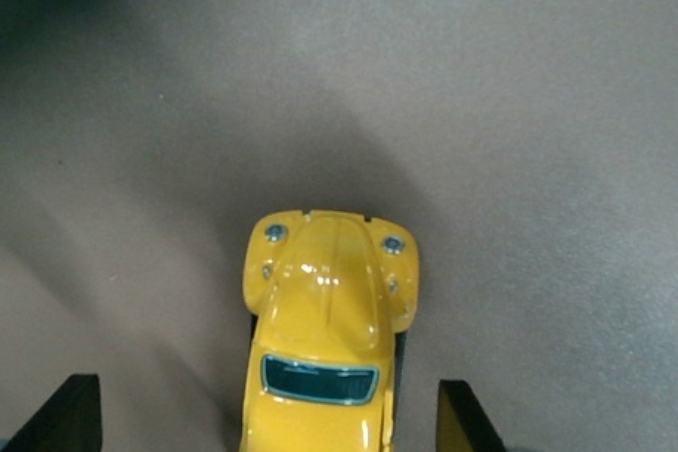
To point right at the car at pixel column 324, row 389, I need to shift 1.5 cm right and 1.4 cm up.
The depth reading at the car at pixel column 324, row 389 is 14.8 cm.
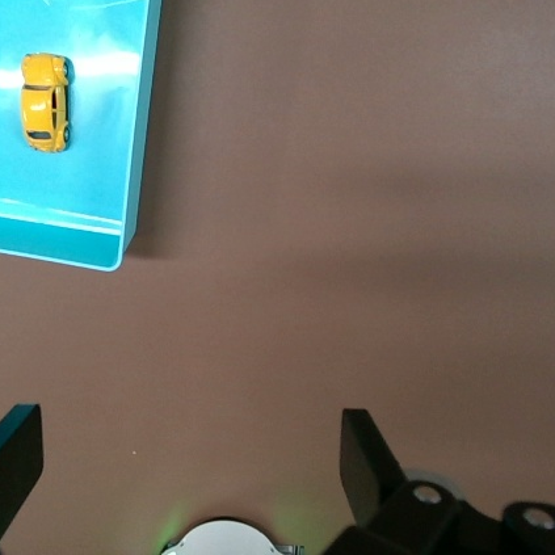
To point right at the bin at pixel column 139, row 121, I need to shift 7.7 cm left and 15.7 cm up.
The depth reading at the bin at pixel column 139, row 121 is 51.7 cm.
